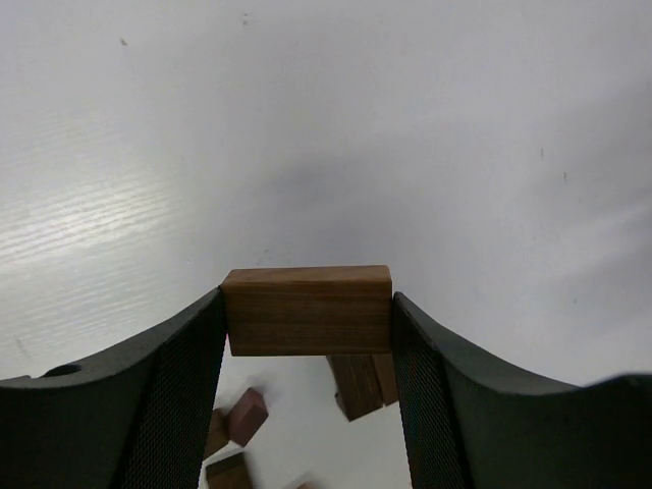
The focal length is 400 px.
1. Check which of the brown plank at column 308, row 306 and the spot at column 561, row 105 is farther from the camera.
The spot at column 561, row 105
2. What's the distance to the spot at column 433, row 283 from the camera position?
34.0 cm
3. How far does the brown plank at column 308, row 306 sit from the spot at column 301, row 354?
2.1 cm
